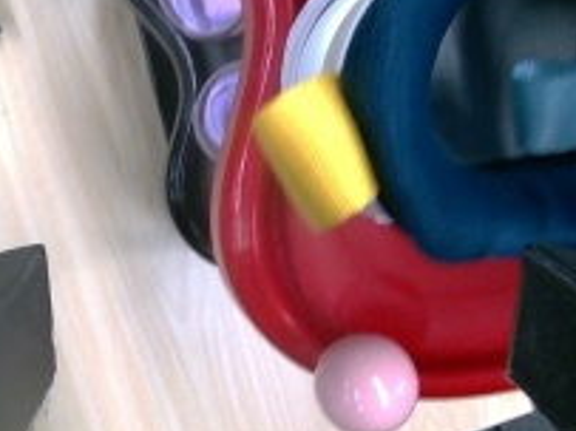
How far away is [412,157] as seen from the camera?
0.099 metres

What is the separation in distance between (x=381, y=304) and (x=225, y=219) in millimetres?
60

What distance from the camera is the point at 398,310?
0.210 metres

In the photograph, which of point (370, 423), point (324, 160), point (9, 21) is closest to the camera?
point (324, 160)

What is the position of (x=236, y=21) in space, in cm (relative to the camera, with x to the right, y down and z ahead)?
(-3.1, -11.6, 37.0)

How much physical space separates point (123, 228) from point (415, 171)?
42.2cm

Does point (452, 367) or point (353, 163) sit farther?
point (452, 367)

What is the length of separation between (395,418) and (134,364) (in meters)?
0.369

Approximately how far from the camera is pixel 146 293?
19.76 inches

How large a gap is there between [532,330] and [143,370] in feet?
1.500

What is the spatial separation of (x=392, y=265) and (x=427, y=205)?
4.19 inches

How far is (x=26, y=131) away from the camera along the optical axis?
466 mm

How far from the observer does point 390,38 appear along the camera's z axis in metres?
0.097

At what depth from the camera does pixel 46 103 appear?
1.534 feet

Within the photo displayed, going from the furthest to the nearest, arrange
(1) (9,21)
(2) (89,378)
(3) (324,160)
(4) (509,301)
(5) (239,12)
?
1. (2) (89,378)
2. (1) (9,21)
3. (5) (239,12)
4. (4) (509,301)
5. (3) (324,160)

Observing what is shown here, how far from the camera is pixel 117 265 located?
49.4 cm

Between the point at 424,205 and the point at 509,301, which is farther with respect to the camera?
the point at 509,301

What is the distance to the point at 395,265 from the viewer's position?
0.207m

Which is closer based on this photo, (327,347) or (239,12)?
(327,347)

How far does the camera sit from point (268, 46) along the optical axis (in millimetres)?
191

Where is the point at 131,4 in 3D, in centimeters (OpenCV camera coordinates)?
(-9.8, -13.2, 38.3)

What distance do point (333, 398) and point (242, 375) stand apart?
363 mm

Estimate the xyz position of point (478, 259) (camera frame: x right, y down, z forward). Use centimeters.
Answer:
(2.8, 0.7, 9.5)
